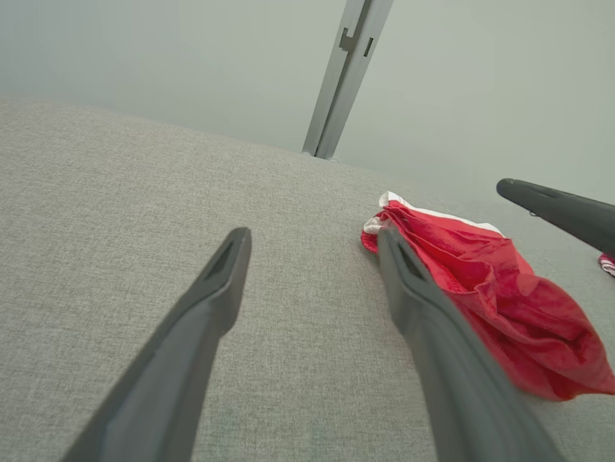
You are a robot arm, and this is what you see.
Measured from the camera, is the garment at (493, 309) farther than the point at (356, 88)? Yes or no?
No.
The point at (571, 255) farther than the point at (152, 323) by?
9.2 inches.
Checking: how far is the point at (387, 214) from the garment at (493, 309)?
4.2 inches.
